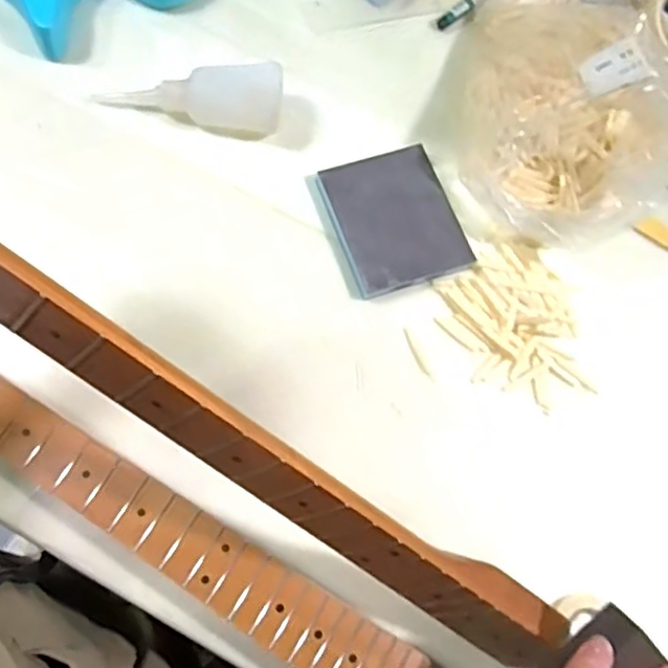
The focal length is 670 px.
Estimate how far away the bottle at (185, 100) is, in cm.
58.4
